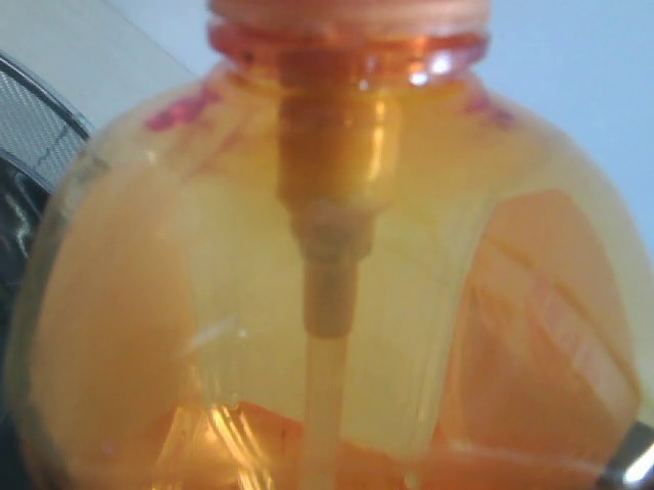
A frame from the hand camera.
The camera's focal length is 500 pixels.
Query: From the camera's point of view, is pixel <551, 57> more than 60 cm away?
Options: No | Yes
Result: No
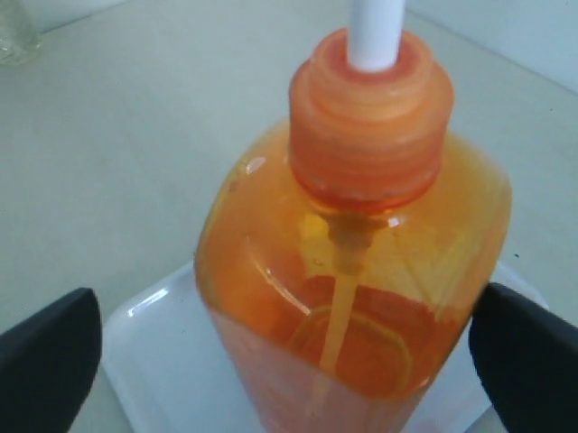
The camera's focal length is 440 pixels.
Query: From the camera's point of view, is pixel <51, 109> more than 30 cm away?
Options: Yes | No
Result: Yes
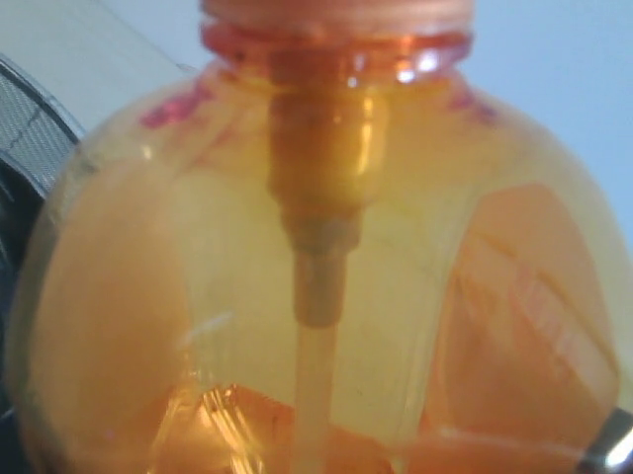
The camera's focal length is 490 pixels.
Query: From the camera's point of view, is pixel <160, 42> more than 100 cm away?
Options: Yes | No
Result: No
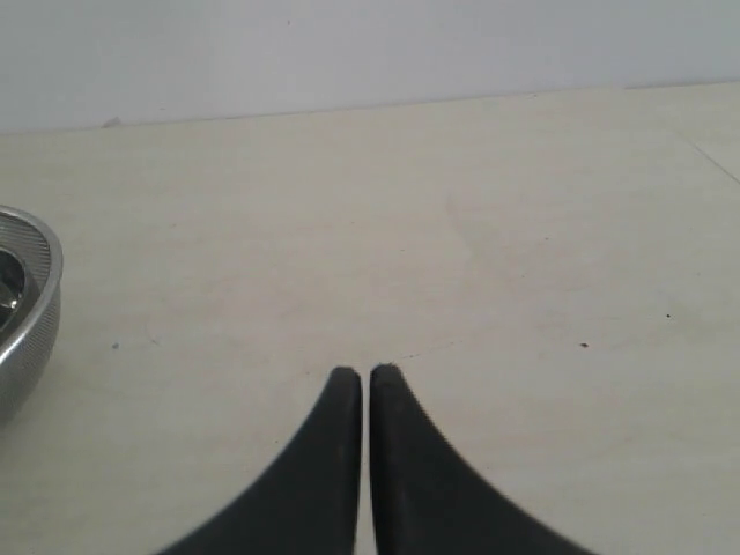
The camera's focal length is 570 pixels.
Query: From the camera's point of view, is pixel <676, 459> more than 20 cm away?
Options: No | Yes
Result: Yes
